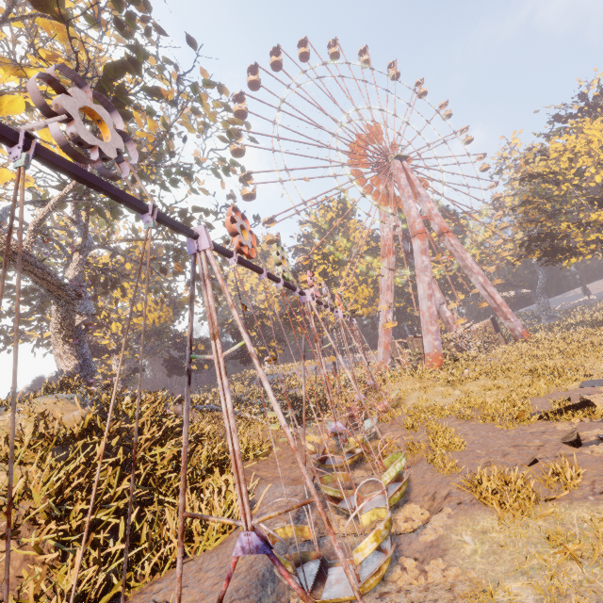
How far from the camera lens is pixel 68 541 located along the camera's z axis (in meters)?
6.66

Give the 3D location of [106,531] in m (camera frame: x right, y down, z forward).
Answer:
(-4.56, 5.40, 7.07)

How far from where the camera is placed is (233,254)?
5836 mm

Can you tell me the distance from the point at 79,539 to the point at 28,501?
5.24 feet

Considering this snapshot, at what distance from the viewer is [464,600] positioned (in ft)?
14.2

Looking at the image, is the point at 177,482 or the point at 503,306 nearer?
the point at 177,482

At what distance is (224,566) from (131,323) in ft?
124

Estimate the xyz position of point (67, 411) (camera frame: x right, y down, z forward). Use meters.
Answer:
(-9.25, 4.33, 11.91)

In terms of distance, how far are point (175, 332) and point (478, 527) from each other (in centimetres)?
5712

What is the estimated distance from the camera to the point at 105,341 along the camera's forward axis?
134ft

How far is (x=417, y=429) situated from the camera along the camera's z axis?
13.2 meters

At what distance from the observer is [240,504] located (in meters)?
4.06

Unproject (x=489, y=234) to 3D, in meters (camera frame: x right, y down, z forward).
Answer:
(46.41, -16.63, 74.44)

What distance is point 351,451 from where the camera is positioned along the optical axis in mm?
11445

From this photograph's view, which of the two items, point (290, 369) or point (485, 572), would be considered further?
point (290, 369)

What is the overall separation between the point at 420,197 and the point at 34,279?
3927cm

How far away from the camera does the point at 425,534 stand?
20.1 feet

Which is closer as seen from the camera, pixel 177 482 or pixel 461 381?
pixel 177 482

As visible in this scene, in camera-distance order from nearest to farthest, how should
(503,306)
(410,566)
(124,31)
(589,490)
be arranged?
(410,566), (589,490), (124,31), (503,306)

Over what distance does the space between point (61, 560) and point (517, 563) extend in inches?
350

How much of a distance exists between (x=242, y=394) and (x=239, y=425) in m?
31.8

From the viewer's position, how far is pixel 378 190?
135 feet

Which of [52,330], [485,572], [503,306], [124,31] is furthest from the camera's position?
[503,306]
